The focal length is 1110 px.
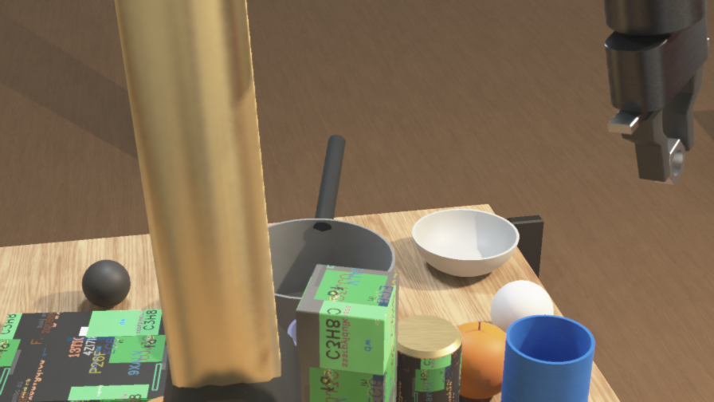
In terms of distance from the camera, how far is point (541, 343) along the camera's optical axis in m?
1.037

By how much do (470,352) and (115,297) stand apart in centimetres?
40.9

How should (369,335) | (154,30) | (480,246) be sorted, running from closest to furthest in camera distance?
1. (154,30)
2. (369,335)
3. (480,246)

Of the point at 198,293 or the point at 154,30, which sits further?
the point at 198,293

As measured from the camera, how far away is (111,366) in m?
1.118

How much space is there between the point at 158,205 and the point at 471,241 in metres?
0.742

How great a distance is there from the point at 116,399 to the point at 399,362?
29.3cm

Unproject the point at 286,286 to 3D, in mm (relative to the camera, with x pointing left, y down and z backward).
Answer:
(80, 97, -1257)

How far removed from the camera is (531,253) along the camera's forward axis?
8.630 feet

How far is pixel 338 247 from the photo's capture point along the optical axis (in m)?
1.240

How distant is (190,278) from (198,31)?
159 millimetres

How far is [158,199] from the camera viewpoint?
667 millimetres

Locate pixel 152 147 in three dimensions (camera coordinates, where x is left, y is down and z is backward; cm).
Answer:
(12.0, -3.2, -65.0)

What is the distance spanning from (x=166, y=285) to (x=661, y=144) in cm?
31.8

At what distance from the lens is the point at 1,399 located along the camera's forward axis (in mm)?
1069

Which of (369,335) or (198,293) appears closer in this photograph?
(198,293)

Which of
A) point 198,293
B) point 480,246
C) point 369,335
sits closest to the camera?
point 198,293

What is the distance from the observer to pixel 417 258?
4.406 feet

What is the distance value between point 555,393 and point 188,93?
49.3 centimetres

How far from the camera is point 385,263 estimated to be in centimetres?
119.4

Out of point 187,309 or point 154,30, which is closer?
point 154,30

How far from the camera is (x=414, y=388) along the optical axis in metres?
0.972

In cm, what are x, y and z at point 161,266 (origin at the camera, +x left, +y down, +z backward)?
(12.3, 4.1, -69.3)
